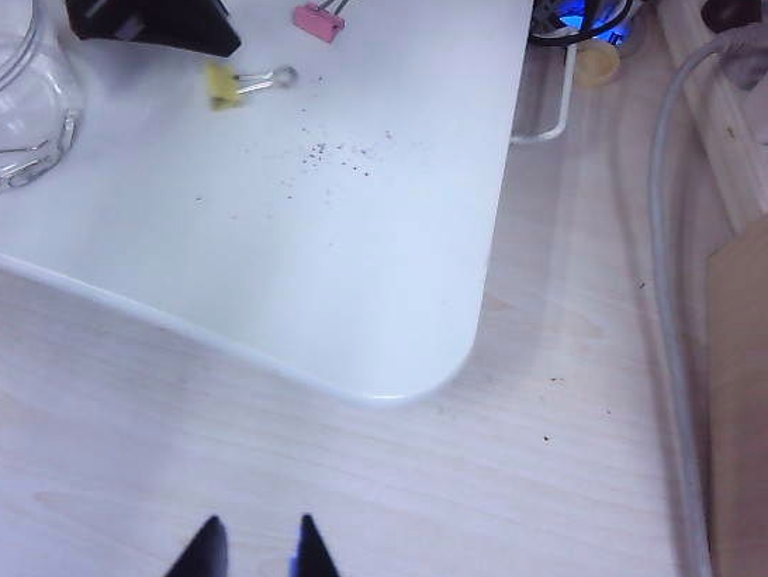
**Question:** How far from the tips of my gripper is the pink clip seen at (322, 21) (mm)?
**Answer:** approximately 324 mm

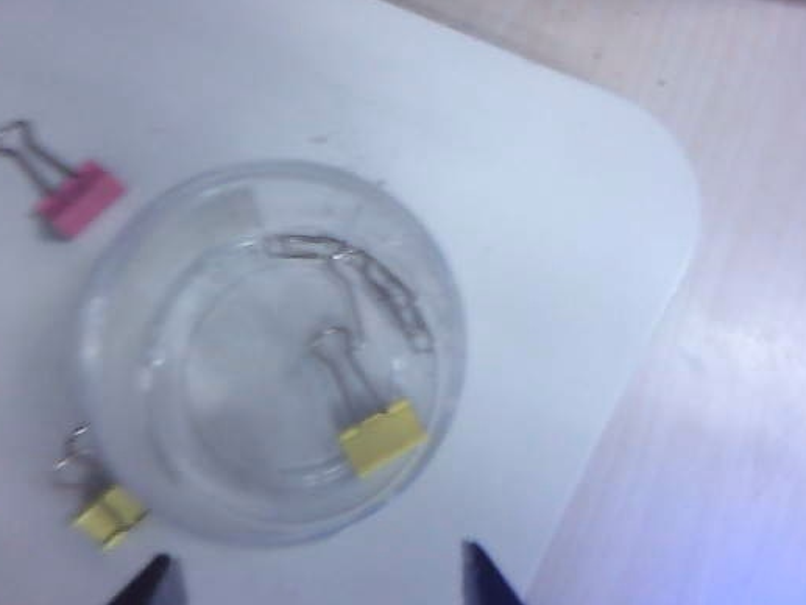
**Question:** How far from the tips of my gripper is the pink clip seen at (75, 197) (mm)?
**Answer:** approximately 188 mm

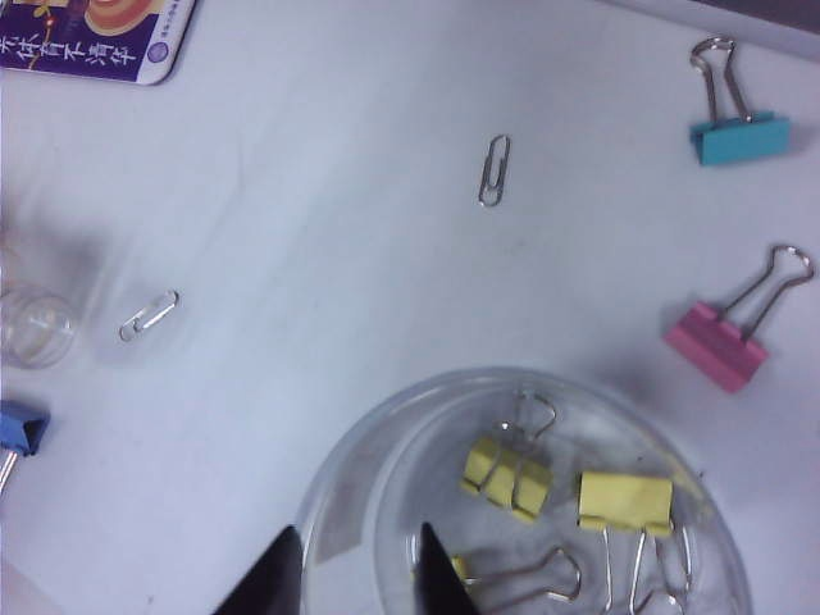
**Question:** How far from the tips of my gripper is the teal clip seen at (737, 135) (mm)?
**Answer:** approximately 168 mm

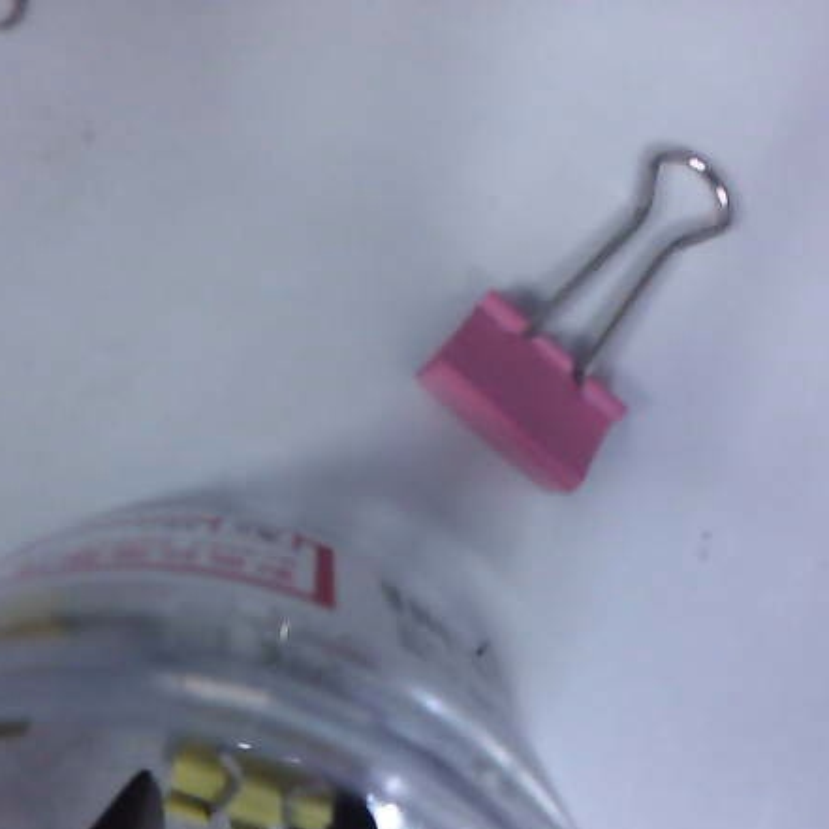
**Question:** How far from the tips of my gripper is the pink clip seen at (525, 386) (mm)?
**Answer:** approximately 61 mm

